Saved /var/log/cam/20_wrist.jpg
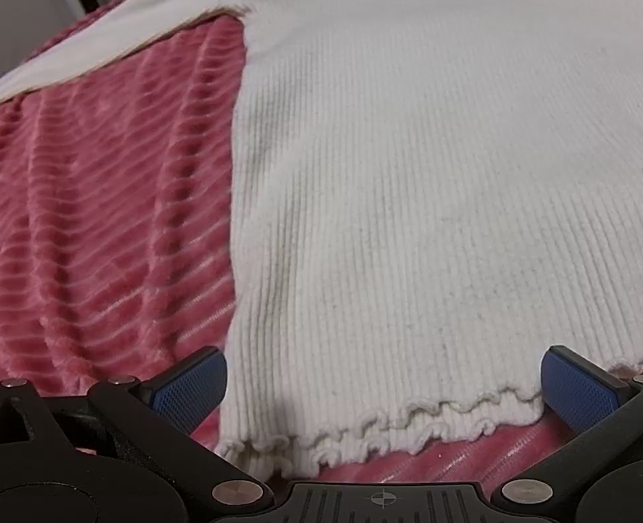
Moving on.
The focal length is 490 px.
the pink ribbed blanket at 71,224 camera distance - 11.2 inches
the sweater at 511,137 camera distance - 9.2 inches
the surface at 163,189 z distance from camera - 10.9 inches
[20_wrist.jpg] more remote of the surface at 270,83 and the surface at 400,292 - the surface at 270,83
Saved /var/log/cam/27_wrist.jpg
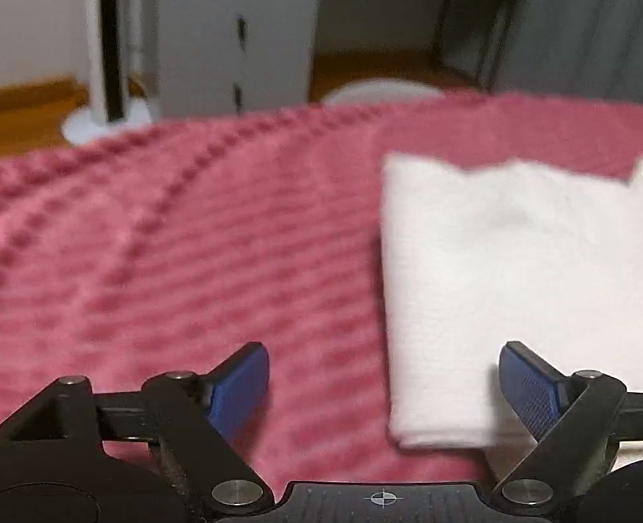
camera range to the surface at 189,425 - 3.3 inches
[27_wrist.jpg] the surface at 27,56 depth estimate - 45.8 inches
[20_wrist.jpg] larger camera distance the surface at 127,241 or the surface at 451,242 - the surface at 127,241
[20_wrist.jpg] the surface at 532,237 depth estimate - 7.8 inches
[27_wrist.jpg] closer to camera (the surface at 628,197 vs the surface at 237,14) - the surface at 628,197
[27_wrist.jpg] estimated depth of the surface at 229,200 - 9.6 inches
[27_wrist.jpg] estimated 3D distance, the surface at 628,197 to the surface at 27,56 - 58.9 inches
